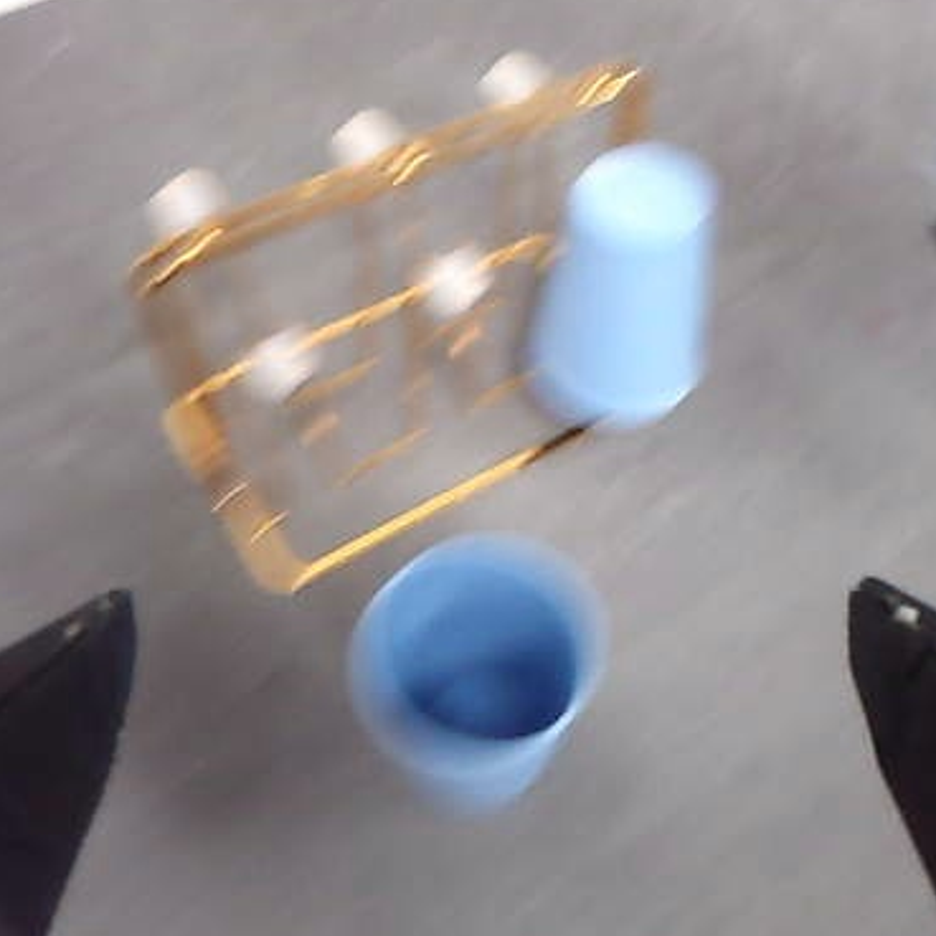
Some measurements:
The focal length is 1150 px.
Operator: How much reach is still needed along the approach axis to get level with the rack @ (262, 221)?
Options: 79.4 cm | 36.2 cm
Robot: 36.2 cm
Operator: Shift the hand to face the upright cup @ (478, 665): how much over and up or down?
Options: left 0.6 cm / up 21.2 cm | left 0.6 cm / down 21.2 cm
Robot: left 0.6 cm / down 21.2 cm
Operator: Compute the distance along the gripper's forward axis from the finger tips to the upright cup @ (478, 665).
Options: 63.0 cm | 30.6 cm | 7.2 cm | 14.9 cm
Robot: 30.6 cm
Operator: From the jaws, how far left or right is the rack @ (262, 221)?
Options: left 9.7 cm | right 9.7 cm
Robot: left 9.7 cm
